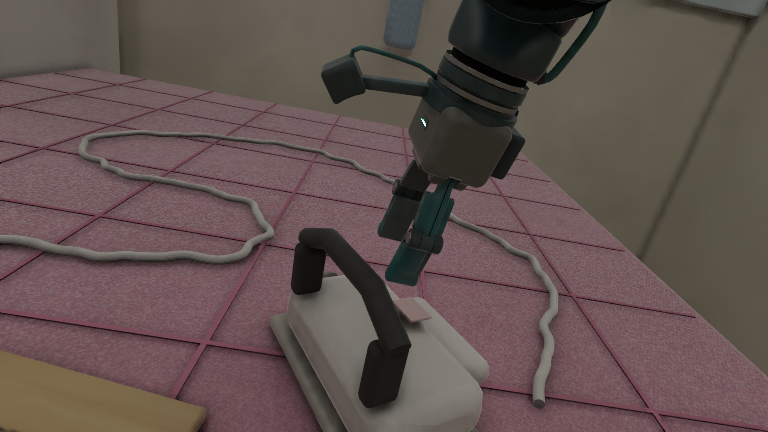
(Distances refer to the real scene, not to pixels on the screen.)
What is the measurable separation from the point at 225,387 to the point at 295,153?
78.9cm

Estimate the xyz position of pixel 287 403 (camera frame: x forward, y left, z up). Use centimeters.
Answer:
(40.2, 8.8, -17.2)

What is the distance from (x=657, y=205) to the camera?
2.273 m

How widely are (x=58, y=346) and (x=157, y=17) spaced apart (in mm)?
1973

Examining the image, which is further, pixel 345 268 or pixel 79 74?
pixel 79 74

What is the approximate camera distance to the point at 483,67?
27.8 cm

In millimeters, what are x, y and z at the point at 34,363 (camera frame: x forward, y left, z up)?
(373, 297, -125)

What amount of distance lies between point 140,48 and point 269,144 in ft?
4.305

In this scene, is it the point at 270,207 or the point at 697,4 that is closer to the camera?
the point at 270,207

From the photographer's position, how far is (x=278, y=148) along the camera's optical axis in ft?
3.729

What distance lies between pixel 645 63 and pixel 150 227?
2.173 m

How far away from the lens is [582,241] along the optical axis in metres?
0.924

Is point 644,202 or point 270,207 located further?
point 644,202

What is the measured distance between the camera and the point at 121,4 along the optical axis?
1939mm

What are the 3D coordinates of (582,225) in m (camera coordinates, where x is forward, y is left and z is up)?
(1.020, -0.460, -0.022)

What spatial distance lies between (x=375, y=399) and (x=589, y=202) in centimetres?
223.5

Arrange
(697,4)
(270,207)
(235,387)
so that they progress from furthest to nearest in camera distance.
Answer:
(697,4)
(270,207)
(235,387)

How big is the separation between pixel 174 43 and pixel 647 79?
217.7 centimetres

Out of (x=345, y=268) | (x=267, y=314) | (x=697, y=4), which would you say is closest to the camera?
(x=345, y=268)

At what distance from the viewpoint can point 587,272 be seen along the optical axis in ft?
2.579

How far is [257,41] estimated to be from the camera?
1991mm

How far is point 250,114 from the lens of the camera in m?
1.429

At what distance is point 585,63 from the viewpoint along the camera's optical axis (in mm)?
2011
